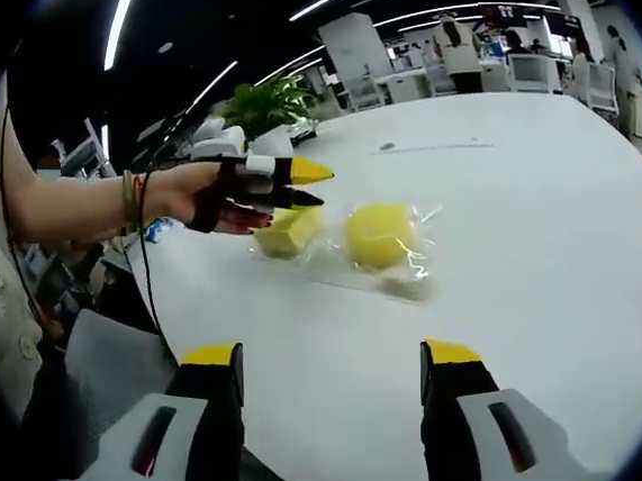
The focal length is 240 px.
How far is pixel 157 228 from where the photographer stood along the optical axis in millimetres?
933

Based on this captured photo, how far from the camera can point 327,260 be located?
12.25 inches

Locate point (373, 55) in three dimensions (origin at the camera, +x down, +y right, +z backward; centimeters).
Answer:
(-425.8, 115.8, -413.6)

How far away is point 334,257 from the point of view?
0.308 m

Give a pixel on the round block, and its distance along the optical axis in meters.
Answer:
(381, 234), 0.242 meters

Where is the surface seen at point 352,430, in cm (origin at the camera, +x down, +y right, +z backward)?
(14.7, 2.2, -13.8)

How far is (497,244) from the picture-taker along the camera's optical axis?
0.203 m

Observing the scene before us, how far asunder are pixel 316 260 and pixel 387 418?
0.221m

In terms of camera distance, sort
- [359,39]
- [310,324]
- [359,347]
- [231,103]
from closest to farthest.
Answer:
[359,347] → [310,324] → [231,103] → [359,39]

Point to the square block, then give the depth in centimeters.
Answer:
[286,233], 33.4 centimeters

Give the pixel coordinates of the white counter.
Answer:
(554, 190)

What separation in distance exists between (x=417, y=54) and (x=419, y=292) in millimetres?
5918

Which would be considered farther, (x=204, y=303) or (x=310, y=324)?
(x=204, y=303)

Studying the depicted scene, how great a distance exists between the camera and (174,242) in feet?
2.435

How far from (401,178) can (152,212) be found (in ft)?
1.279

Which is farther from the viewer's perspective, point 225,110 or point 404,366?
point 225,110

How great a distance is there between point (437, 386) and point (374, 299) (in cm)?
16.4

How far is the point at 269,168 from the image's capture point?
255mm

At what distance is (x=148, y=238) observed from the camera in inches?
38.54

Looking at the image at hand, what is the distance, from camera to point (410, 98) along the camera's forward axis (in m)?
2.520
